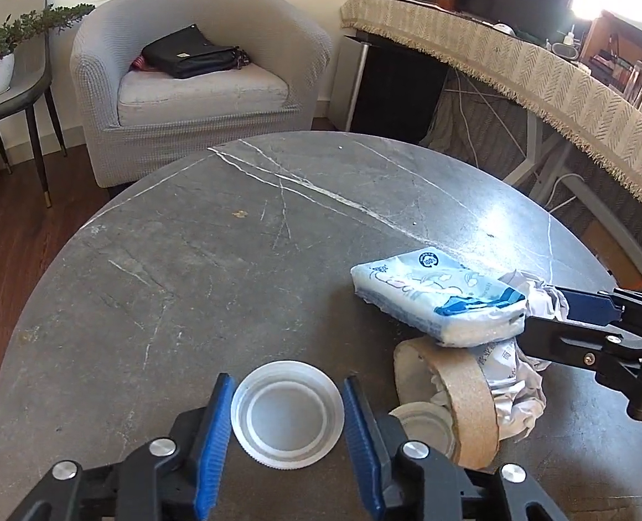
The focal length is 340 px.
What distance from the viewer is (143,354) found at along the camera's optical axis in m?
0.129

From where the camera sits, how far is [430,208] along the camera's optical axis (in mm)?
251

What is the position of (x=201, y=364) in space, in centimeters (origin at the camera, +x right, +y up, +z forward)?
(-5.0, -4.3, 13.2)

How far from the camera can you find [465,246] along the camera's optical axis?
227 mm

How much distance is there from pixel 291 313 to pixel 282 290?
14 mm

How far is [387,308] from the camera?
0.478 feet

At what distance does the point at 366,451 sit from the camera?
7.7 centimetres

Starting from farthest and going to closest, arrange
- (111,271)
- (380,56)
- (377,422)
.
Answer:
1. (380,56)
2. (111,271)
3. (377,422)

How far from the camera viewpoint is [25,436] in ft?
0.282

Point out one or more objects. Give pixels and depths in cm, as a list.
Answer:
- blue-and-white tissue pack [440,300]: 12.6 cm
- white plastic lid [288,416]: 11.1 cm
- cardboard tape roll [462,402]: 10.4 cm

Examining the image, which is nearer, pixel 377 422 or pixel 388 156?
pixel 377 422

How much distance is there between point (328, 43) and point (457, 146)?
3.014 feet

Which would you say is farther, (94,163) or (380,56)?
(380,56)

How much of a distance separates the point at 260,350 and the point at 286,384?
0.030 meters

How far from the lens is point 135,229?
17.9 centimetres

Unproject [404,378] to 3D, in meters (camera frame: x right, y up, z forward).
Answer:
(0.037, -0.050, 0.139)

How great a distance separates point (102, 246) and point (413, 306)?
0.166 meters

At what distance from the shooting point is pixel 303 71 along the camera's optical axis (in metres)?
0.870
